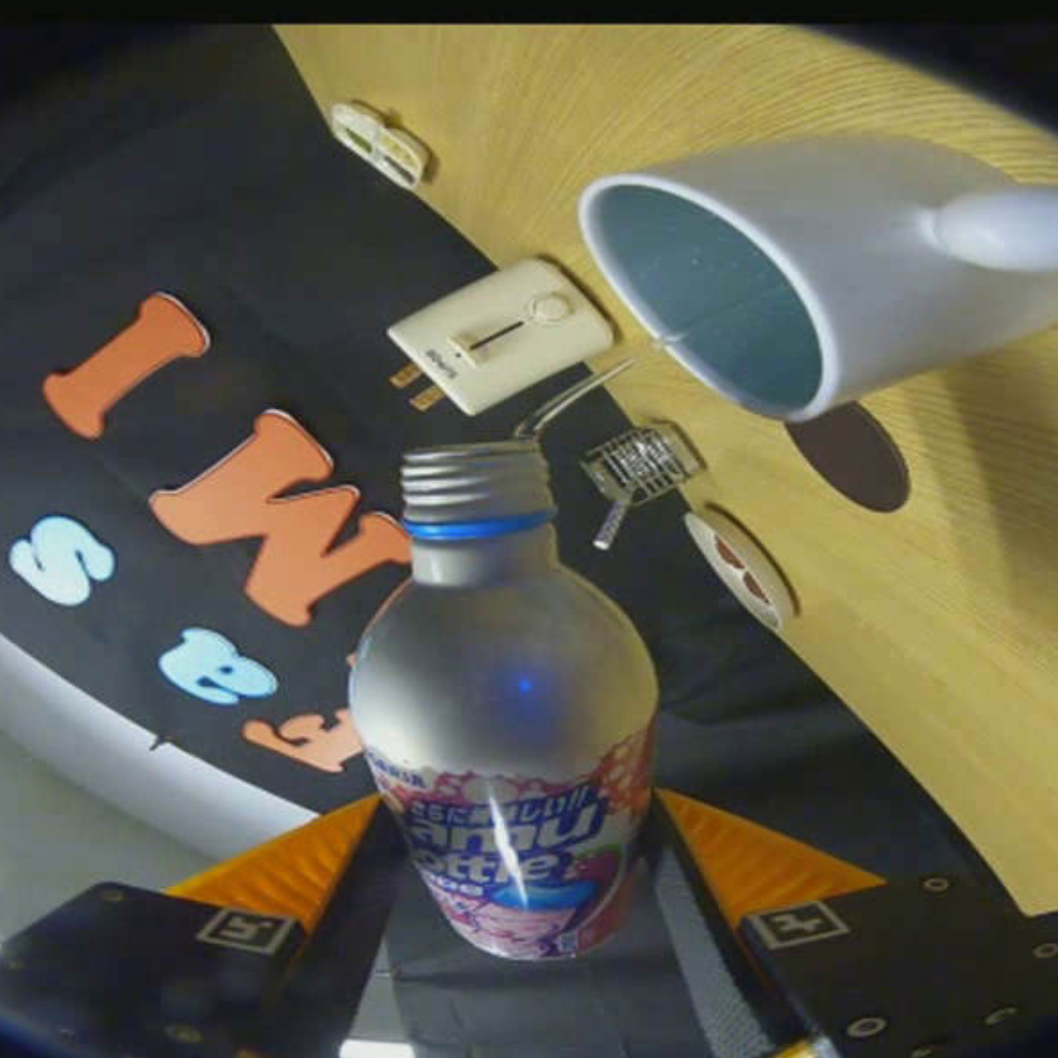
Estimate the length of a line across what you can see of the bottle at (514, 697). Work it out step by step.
True size ≈ 6.2 cm
Edge pixels: (362, 748), (647, 653)
Size in the image = √((647 − 362)² + (748 − 653)²) = 300 px
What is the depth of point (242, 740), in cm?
124.2
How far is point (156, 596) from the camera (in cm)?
93.9
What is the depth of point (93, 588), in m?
0.902
